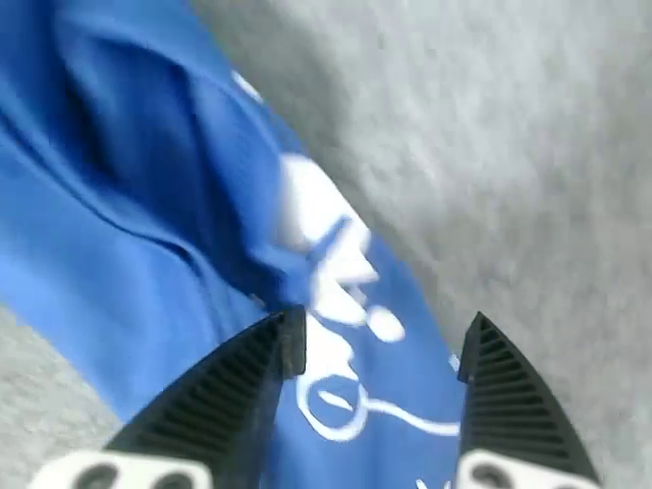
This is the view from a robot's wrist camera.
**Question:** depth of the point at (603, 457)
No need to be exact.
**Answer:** It's roughly 19 cm from the lens.

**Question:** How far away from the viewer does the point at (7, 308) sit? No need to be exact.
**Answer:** I'd estimate 16 cm.

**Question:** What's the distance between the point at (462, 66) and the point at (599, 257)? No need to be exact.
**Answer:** Best guess: 8 cm.

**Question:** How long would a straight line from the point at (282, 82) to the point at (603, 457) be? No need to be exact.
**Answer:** Estimated: 19 cm.

